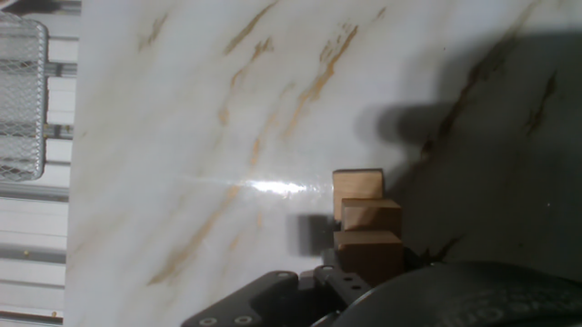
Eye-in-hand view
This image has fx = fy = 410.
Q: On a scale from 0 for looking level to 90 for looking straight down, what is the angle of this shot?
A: approximately 85 degrees
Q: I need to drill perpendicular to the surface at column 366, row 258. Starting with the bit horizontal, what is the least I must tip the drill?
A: approximately 86 degrees
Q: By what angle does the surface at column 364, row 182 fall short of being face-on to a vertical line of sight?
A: approximately 15 degrees
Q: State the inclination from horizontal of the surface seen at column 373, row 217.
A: approximately 10 degrees
